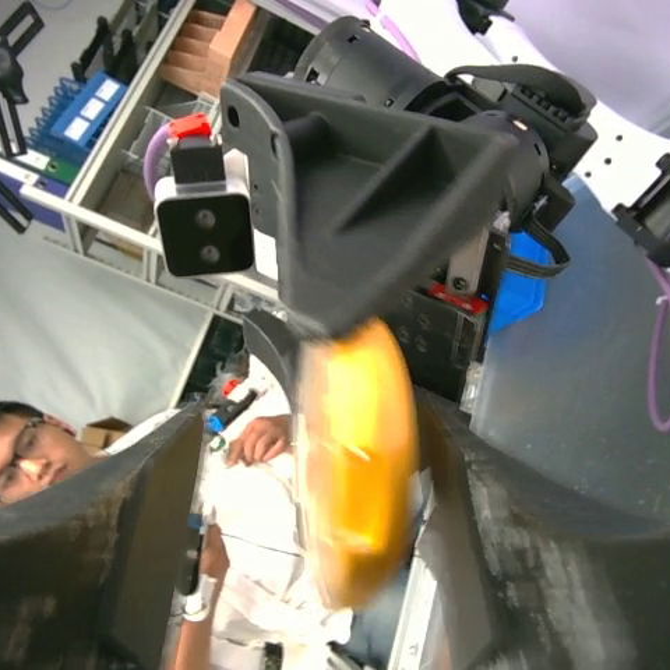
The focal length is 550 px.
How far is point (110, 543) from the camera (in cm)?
7.9
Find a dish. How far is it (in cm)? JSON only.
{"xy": [362, 445], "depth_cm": 9.9}
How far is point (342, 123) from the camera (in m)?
0.164
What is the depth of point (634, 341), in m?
0.586
